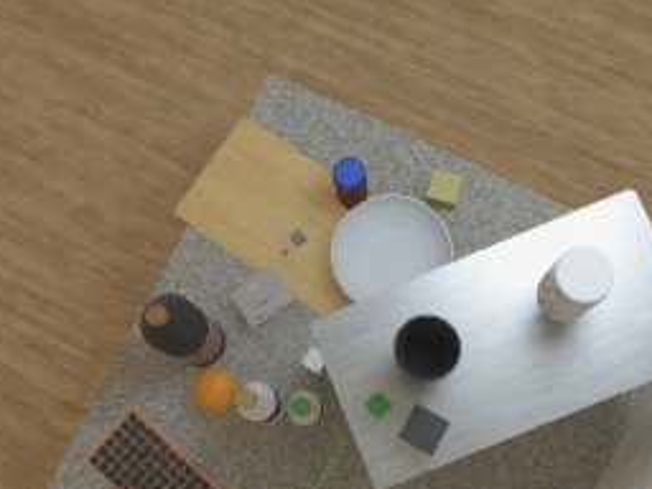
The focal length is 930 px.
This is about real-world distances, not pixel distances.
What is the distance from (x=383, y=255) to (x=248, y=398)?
0.394 meters

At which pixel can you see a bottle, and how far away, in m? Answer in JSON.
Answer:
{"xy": [182, 329], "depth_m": 1.332}

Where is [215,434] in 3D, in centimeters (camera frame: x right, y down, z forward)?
(-18.9, 32.3, 155.1)

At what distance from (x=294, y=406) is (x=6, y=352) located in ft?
3.764

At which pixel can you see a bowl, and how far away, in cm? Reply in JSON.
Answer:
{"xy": [388, 245], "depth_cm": 159.7}

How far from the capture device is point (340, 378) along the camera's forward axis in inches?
44.17

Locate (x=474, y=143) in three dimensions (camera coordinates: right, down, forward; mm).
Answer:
(369, -247, 2336)

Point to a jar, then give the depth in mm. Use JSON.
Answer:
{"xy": [574, 283], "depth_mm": 997}

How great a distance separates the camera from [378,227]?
5.250 feet

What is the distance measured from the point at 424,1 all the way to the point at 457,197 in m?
1.023

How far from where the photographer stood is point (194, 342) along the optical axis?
4.518 feet

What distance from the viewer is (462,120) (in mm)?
2352

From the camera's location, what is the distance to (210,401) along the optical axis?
150.0cm

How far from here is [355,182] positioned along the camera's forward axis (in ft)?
4.894

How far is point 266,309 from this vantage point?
1.560m

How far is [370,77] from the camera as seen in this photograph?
239.5cm

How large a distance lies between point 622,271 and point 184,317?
0.605m
